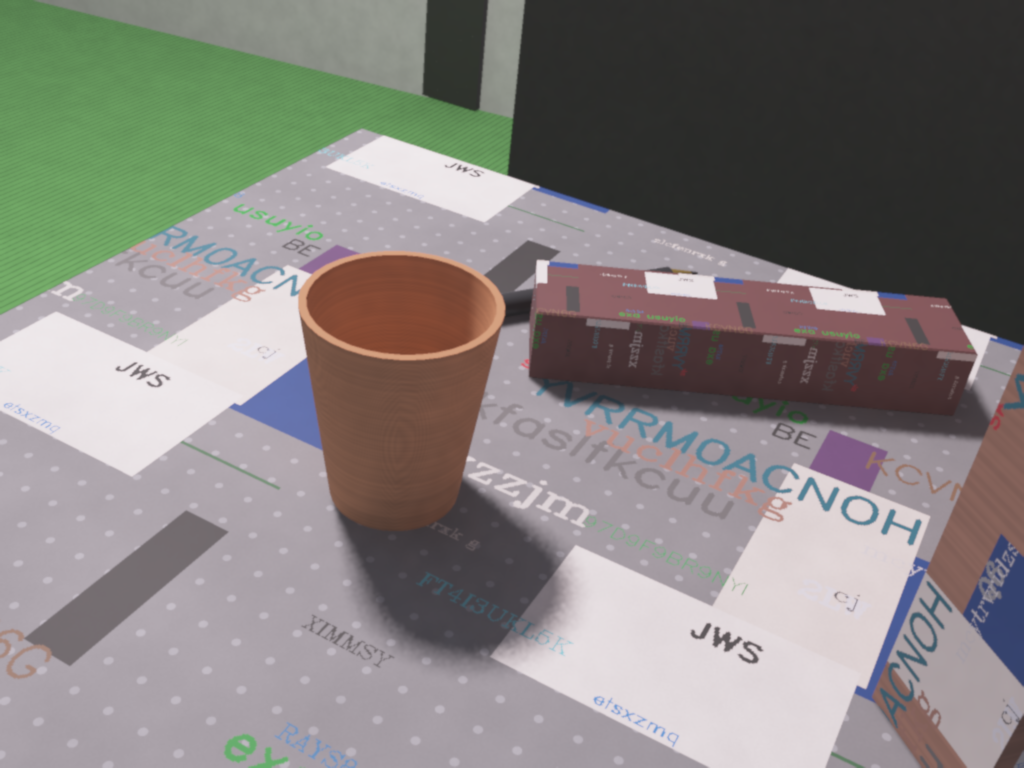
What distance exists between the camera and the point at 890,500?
481 millimetres

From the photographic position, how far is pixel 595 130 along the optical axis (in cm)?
94.0

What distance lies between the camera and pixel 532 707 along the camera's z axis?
0.374 metres

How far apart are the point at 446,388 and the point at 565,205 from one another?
31.7 centimetres

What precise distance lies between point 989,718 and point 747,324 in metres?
0.225

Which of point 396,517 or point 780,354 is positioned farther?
point 780,354

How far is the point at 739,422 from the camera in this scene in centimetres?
51.7

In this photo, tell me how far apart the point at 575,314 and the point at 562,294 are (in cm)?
1.8

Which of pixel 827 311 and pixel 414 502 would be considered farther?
pixel 827 311

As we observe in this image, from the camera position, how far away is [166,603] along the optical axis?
1.298 feet

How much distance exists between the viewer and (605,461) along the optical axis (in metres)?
0.484

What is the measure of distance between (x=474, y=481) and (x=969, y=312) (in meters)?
0.545

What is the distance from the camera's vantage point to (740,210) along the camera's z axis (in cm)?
91.0

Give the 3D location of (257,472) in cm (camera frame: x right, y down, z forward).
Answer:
(-10.4, 3.6, 45.7)

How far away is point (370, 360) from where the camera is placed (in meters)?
0.377

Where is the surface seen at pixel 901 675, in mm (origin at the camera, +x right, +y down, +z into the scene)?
(130, 97, 373)

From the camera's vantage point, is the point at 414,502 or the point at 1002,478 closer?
the point at 1002,478
